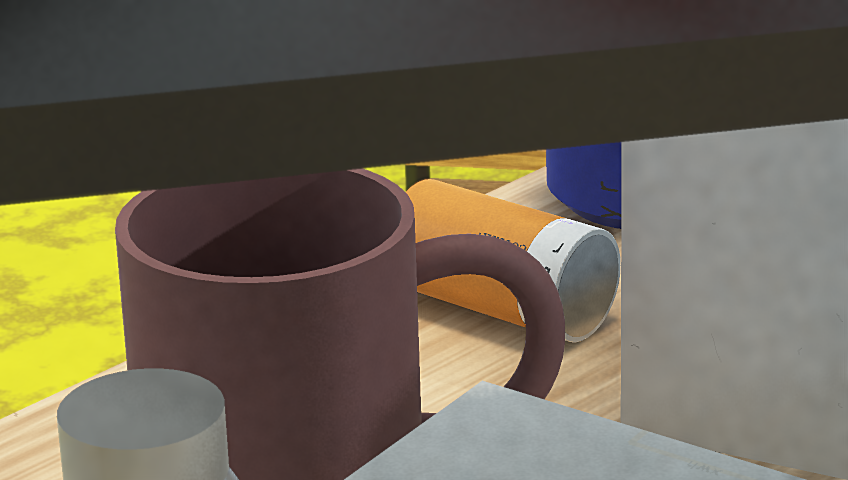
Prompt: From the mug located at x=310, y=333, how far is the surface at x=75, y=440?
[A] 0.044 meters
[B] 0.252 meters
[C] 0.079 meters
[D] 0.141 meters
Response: [D]

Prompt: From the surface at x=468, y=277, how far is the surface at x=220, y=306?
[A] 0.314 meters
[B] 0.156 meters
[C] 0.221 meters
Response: [B]

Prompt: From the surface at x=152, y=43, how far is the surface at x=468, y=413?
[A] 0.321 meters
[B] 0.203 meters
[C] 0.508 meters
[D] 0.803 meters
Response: [B]

